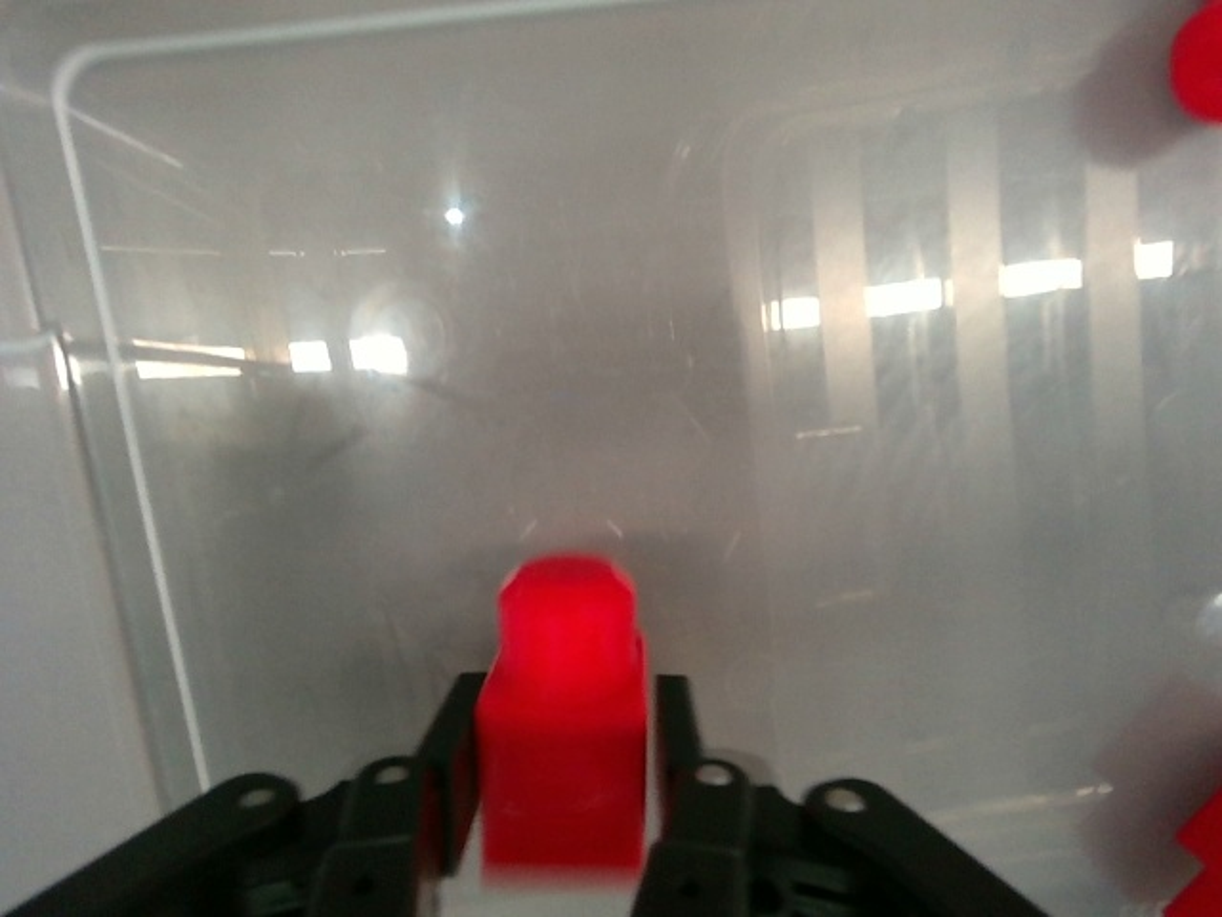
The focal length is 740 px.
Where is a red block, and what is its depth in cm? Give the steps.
Position in the image: (564, 650)
Edges: (562, 554), (562, 875)
Apparent span = 875 - 554 = 321 px
True span ≈ 5.8 cm
Distance from the camera = focal length × true span / apparent span = 740 × 5.8 / 321 = 13.4 cm
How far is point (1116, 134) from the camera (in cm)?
16.1
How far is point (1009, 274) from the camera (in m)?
0.164
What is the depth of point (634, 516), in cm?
16.9
